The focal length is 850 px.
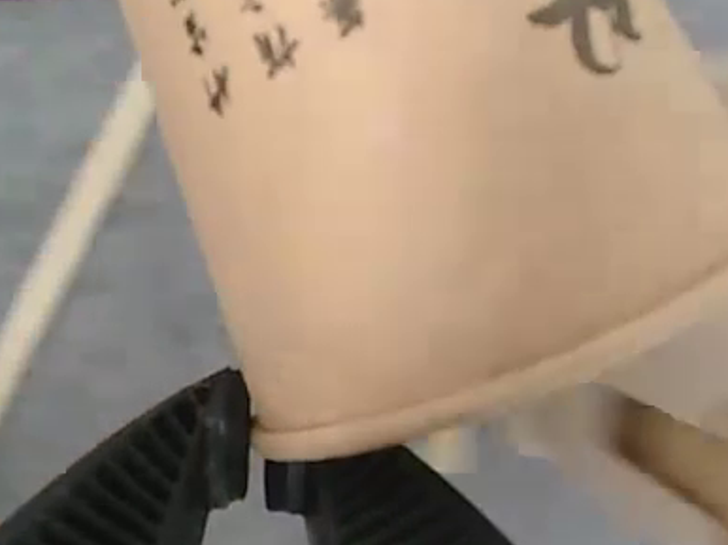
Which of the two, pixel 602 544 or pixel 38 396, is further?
pixel 602 544

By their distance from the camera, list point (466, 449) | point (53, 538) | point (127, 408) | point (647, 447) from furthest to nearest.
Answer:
point (466, 449) → point (127, 408) → point (647, 447) → point (53, 538)

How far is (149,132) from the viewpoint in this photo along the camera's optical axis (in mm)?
254

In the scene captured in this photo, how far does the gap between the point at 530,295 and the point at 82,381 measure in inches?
7.85

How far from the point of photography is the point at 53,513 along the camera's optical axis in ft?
0.311

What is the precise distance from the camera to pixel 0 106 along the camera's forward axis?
9.29 inches

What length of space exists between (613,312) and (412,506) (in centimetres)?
3.3

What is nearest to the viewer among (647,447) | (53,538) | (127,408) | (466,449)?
(53,538)

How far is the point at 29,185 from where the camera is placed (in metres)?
0.243

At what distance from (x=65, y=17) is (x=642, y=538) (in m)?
0.288

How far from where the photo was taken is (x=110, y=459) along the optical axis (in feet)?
0.346

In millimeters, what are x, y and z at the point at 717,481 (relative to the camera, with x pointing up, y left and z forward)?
(-50, -84, 213)

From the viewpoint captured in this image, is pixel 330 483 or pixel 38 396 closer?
pixel 330 483

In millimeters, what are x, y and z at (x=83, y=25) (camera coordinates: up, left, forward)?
(71, 80, 240)

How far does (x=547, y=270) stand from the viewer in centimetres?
9.2

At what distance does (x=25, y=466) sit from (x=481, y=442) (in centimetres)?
15.8

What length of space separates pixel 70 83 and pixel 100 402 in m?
0.097

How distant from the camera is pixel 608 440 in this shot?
25.1cm

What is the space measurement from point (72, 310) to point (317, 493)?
170 millimetres

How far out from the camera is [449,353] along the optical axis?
3.67 inches

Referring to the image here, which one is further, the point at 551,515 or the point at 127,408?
the point at 551,515

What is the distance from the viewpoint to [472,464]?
31.7 cm

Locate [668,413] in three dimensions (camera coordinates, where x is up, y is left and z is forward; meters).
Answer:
(-0.036, -0.077, 0.225)
